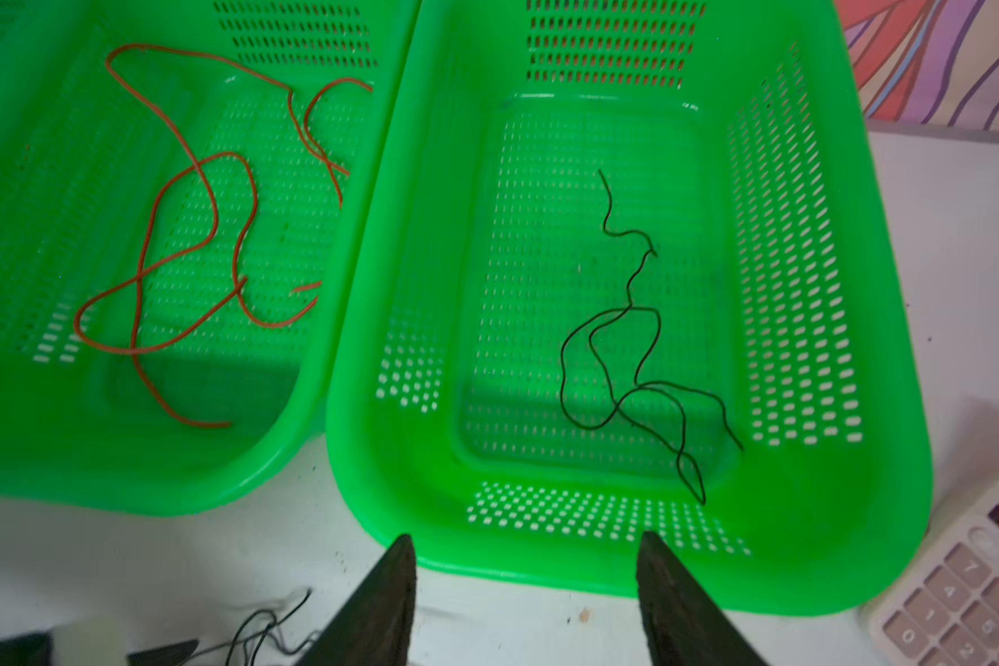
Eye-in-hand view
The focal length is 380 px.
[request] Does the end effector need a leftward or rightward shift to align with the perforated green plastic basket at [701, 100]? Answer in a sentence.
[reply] With the gripper as reference, the perforated green plastic basket at [701, 100] sits to the right.
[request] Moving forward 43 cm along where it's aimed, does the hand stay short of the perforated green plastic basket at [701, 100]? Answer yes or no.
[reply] No
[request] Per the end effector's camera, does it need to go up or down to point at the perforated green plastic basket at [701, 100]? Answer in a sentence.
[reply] For pointing at the perforated green plastic basket at [701, 100], the required shift in the wrist image is up.
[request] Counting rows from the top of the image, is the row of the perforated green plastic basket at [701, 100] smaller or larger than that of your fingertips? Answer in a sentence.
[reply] The row number is smaller for the perforated green plastic basket at [701, 100].
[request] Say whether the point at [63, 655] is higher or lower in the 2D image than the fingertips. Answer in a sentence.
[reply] In the 2D image, the point at [63, 655] appears lower than the fingertips.
